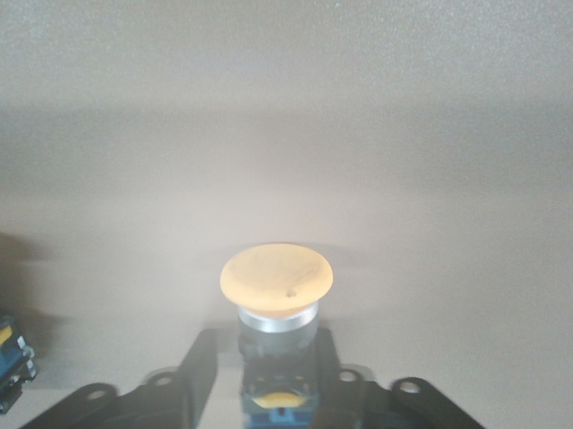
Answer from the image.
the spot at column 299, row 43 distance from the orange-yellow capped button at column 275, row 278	7.6 cm
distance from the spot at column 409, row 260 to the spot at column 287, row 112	7.5 cm
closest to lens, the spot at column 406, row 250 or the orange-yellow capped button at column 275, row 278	The orange-yellow capped button at column 275, row 278
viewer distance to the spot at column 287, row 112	11.7 cm
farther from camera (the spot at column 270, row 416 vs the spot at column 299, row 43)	The spot at column 270, row 416
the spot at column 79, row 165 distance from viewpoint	12.2 cm
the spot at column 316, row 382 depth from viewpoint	12.3 cm
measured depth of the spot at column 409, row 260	13.9 cm
